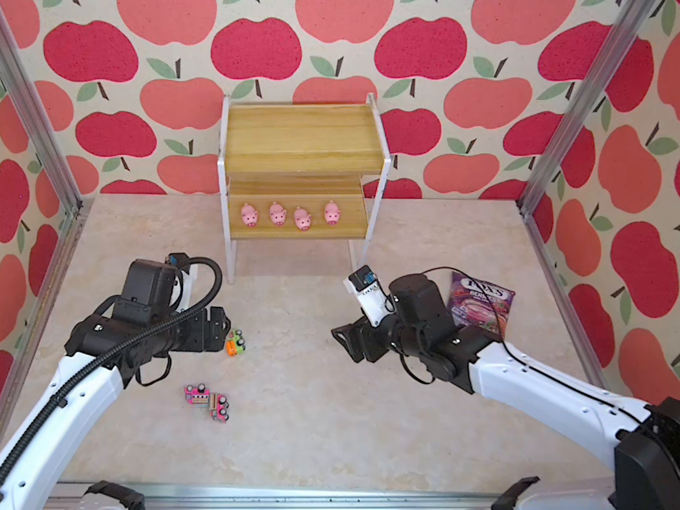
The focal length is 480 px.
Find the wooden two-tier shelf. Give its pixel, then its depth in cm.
(306, 170), 82.3 cm
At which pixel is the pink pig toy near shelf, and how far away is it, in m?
(332, 212), 0.963 m
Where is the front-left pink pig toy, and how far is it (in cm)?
(248, 215), 95.8 cm
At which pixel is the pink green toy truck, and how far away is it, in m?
(218, 403), 0.874 m
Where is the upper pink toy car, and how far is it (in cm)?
(199, 396), 88.5 cm
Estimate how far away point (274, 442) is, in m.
0.855
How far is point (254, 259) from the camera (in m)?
1.119
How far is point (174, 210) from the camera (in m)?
1.227
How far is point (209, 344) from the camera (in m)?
0.712
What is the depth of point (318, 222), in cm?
97.8
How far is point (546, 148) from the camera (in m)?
1.133
